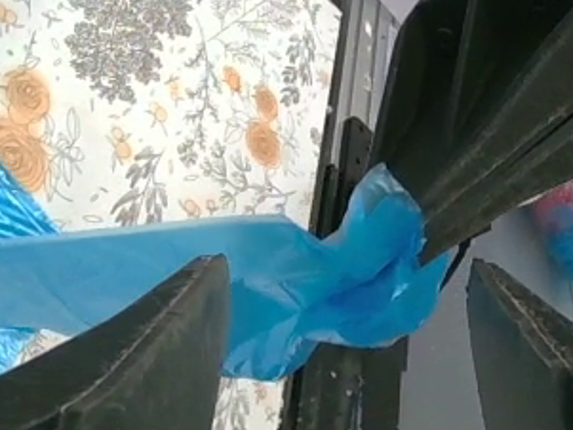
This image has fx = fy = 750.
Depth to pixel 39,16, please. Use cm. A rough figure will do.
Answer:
46 centimetres
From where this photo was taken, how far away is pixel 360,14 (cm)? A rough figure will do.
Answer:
79 centimetres
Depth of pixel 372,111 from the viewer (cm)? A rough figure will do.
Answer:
75 centimetres
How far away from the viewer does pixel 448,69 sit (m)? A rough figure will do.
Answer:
0.19 metres
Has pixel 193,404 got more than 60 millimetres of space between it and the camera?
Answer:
yes
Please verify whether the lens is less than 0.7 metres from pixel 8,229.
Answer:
yes
